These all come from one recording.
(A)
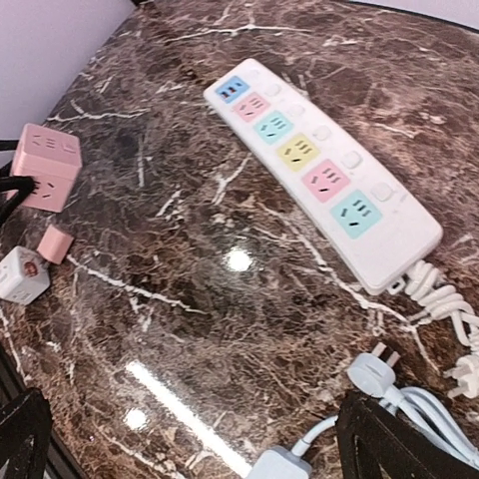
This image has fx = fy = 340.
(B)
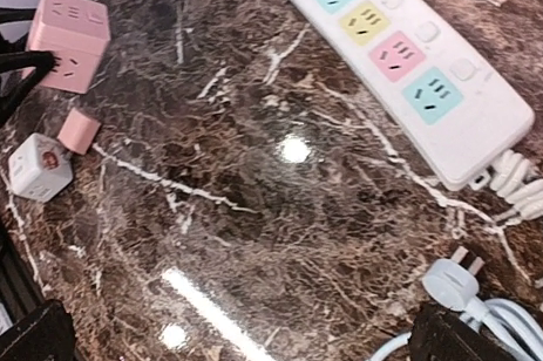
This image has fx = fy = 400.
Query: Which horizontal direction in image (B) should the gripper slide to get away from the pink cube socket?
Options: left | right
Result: right
